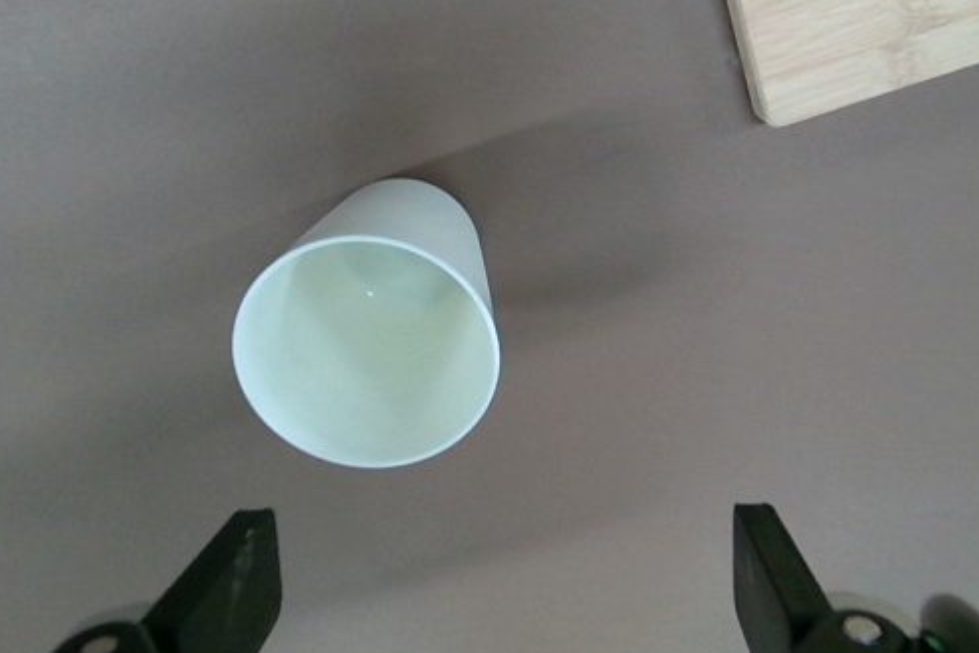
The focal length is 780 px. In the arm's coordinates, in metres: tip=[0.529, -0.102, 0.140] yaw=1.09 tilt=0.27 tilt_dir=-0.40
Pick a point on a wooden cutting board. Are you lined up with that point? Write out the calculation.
Wooden cutting board: pixel (856, 4)
Going straight down, the gripper lands at: (514, 251)
Offset right in the picture ≈ 0.115 m
Offset up in the picture ≈ 0.091 m
Picture right, in the arm's axes = (cos(yaw), sin(yaw)) = (cos(1.09), sin(1.09)) = (0.462, 0.887)
Picture up, in the arm's axes = (-sin(yaw), cos(yaw)) = (-0.887, 0.462)
Move = offset right × picture right + offset up × picture up = 0.115 × (0.462, 0.887) + 0.091 × (-0.887, 0.462) = (-0.028, 0.144) m
Goal = tip + move = (0.529, -0.102) + (-0.028, 0.144) = (0.501, 0.042) m
Length of the move = √((-0.028)² + 0.144²) = 0.147 m
Lined up (within 0.02 m)? 0.147 ≥ 0.02, so no
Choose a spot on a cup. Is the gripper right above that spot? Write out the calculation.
Cup: pixel (362, 334)
Going straight down, the gripper lands at: (514, 251)
Offset right in the picture ≈ -0.055 m
Offset up in the picture ≈ -0.018 m
Picture right, in the arm's axes = (cos(yaw), sin(yaw)) = (cos(1.09), sin(1.09)) = (0.462, 0.887)
Picture up, in the arm's axes = (-sin(yaw), cos(yaw)) = (-0.887, 0.462)
Move = offset right × picture right + offset up × picture up = -0.055 × (0.462, 0.887) + (-0.018) × (-0.887, 0.462) = (-0.009, -0.057) m
Goal = tip + move = (0.529, -0.102) + (-0.009, -0.057) = (0.520, -0.159) m
Length of the move = √((-0.009)² + (-0.057)²) = 0.058 m
Lined up (within 0.02 m)? 0.058 ≥ 0.02, so no
